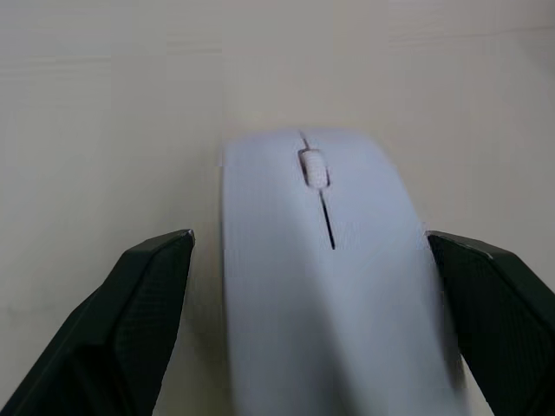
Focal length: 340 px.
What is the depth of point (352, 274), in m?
0.078
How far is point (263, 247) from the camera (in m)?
0.082
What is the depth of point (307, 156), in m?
0.099
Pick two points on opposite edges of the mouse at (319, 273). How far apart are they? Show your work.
True size ≈ 5.2 cm
Edges: (223, 278), (435, 269)
Size in pixels = √((435 - 223)² + (278 - 269)²) = 212 px
